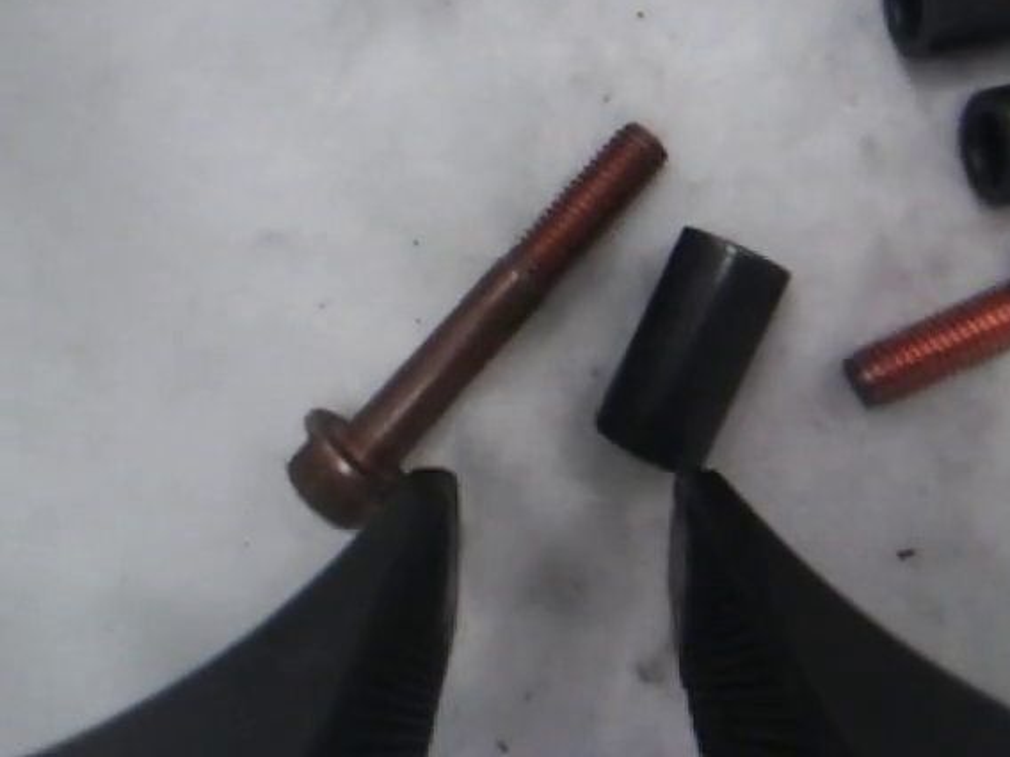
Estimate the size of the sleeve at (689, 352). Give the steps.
Actual span ≈ 3.4 cm
Edge pixels: (641, 457), (739, 246)
Span in pixels = √((739 - 641)² + (457 - 246)²) = 233 px
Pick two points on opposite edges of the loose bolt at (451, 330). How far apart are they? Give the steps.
Actual span ≈ 7.3 cm
Edge pixels: (308, 501), (622, 128)
Span in pixels = √((622 - 308)² + (501 - 128)²) = 488 px
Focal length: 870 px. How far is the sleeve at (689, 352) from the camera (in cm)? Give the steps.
Depth = focal length × actual span / span in pixels = 870 × 3.4 / 233 = 12.7 cm
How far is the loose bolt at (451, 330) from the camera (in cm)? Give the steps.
Depth = focal length × actual span / span in pixels = 870 × 7.3 / 488 = 13.0 cm
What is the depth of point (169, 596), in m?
0.142
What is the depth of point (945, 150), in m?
0.140
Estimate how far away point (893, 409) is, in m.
0.142
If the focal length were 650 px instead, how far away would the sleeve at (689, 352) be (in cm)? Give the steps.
Depth = focal length × actual span / span in pixels = 650 × 3.4 / 233 = 9.5 cm
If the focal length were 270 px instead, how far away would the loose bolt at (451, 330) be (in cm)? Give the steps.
Depth = focal length × actual span / span in pixels = 270 × 7.3 / 488 = 4.0 cm
